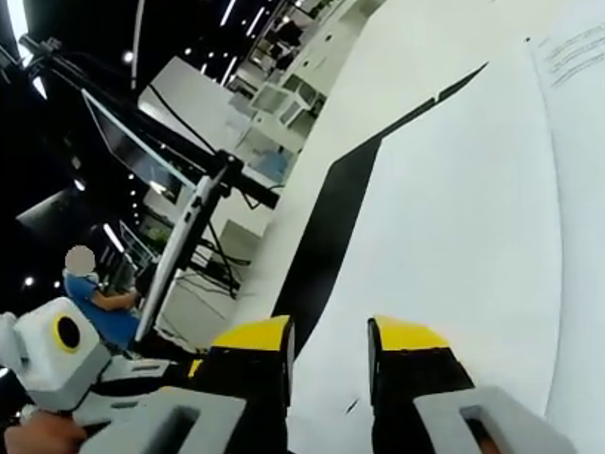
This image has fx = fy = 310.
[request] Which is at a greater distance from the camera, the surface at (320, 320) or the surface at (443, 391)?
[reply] It's the surface at (320, 320).
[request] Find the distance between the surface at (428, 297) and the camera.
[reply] Somewhere near 0.155 m.
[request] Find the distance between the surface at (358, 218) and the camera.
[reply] Somewhere near 0.274 m.
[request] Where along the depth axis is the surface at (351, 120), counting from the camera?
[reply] I'd say 0.440 m.
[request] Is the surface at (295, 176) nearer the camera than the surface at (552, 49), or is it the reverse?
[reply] The surface at (552, 49) is closer to the camera.
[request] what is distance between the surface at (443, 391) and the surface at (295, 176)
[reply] About 0.508 m.
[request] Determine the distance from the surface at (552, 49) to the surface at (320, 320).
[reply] ~0.262 m
